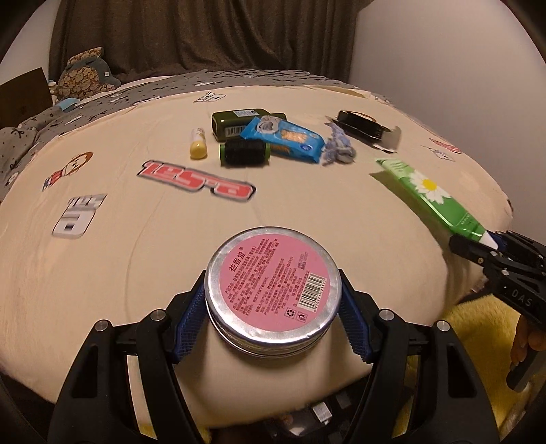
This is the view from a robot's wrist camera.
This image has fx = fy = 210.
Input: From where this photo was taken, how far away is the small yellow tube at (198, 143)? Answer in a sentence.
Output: The small yellow tube at (198, 143) sits about 22.3 centimetres away.
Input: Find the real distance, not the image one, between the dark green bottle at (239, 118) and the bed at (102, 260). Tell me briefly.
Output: Close to 22.7 centimetres.
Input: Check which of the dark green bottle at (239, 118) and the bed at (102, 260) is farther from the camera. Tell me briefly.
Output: The dark green bottle, by depth.
